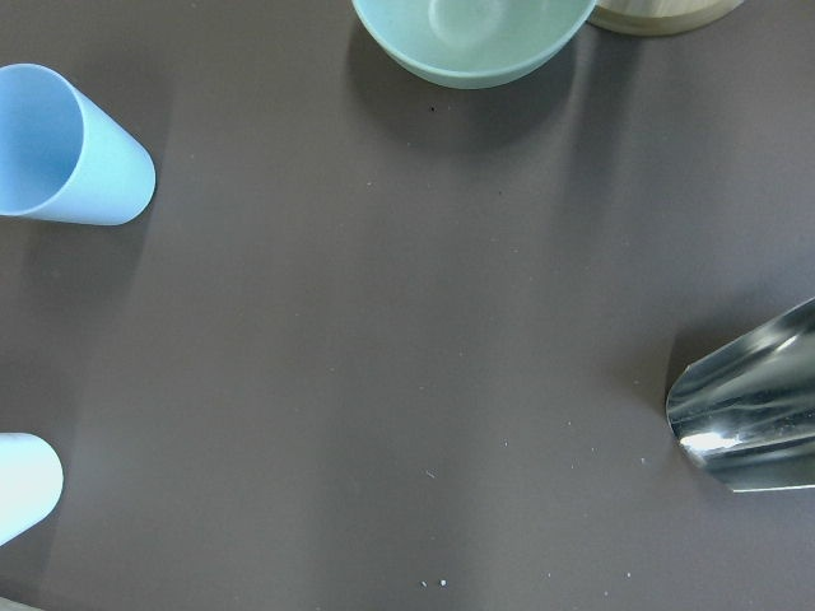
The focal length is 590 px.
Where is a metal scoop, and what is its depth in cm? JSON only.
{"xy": [740, 407], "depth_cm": 31.0}
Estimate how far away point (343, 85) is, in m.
0.360
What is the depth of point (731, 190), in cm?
33.1
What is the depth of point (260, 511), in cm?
35.0
